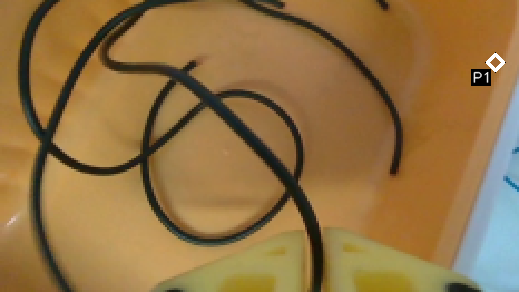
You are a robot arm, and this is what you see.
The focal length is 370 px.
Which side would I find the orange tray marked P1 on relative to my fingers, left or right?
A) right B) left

A)

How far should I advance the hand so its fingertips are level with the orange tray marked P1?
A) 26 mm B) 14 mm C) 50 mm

C)

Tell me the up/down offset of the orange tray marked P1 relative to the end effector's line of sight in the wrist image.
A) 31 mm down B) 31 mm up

B)

